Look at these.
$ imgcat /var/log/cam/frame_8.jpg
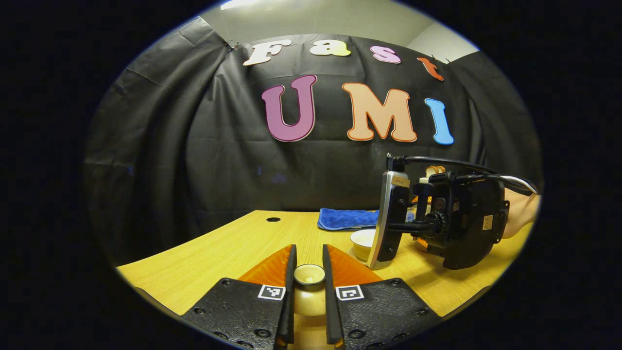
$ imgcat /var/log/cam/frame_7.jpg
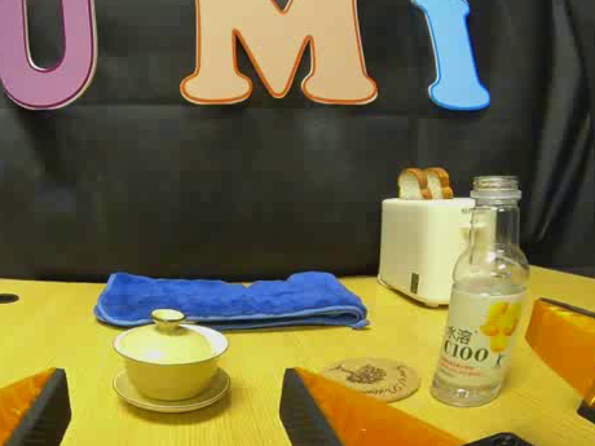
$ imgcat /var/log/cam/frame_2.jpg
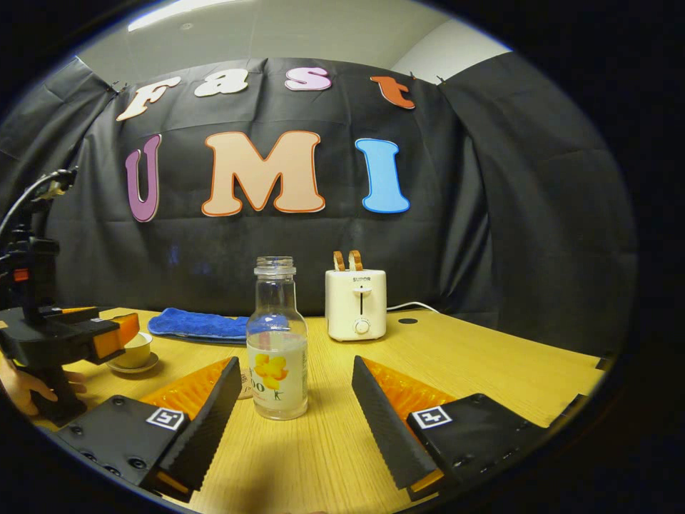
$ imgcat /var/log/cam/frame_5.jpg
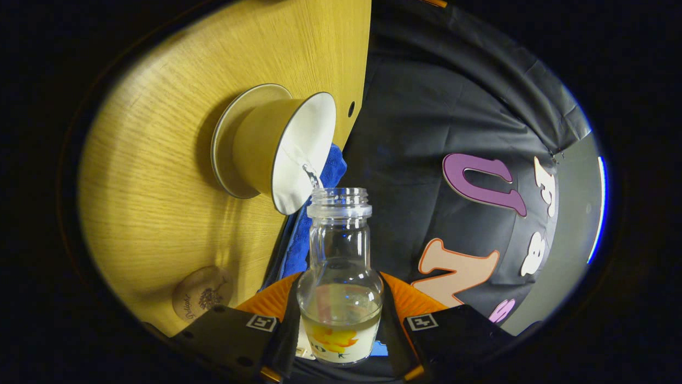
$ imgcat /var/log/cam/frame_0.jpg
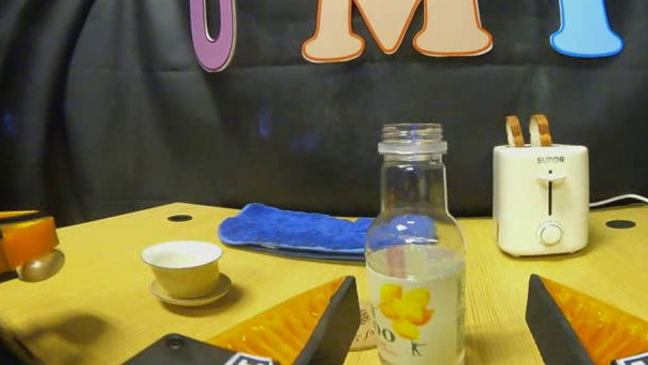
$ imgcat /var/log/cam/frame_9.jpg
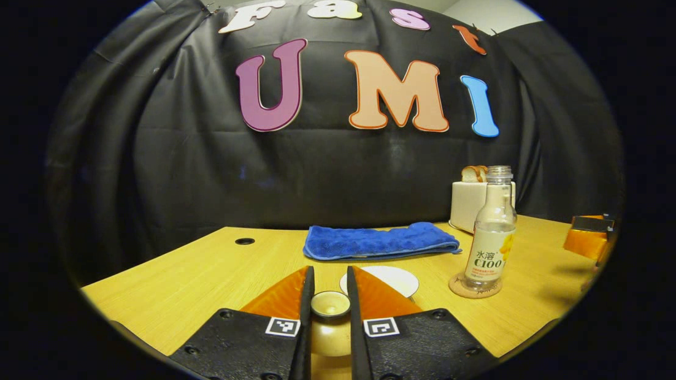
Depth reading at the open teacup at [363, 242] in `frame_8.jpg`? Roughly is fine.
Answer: 24 centimeters
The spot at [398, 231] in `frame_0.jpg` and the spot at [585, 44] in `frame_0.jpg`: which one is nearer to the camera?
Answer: the spot at [398, 231] in `frame_0.jpg`
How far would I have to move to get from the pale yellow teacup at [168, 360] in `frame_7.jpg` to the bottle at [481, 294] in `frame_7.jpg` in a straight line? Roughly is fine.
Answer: 22 centimeters
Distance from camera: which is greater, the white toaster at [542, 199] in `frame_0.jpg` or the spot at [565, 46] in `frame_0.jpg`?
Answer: the spot at [565, 46] in `frame_0.jpg`
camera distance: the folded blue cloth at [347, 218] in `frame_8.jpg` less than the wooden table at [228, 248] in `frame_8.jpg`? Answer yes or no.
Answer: no
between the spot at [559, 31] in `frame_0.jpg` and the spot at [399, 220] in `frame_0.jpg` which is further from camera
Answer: the spot at [559, 31] in `frame_0.jpg`
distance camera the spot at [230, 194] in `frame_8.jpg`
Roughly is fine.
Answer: 63 centimeters
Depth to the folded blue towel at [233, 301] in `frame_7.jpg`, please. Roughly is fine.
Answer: 48 centimeters
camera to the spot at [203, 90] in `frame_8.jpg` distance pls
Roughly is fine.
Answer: 49 centimeters
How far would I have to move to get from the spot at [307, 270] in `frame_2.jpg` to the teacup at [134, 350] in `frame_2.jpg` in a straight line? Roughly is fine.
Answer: 54 centimeters
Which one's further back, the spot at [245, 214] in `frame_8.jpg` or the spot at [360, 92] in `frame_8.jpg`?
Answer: the spot at [245, 214] in `frame_8.jpg`
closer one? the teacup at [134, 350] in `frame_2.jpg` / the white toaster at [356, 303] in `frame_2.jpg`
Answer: the teacup
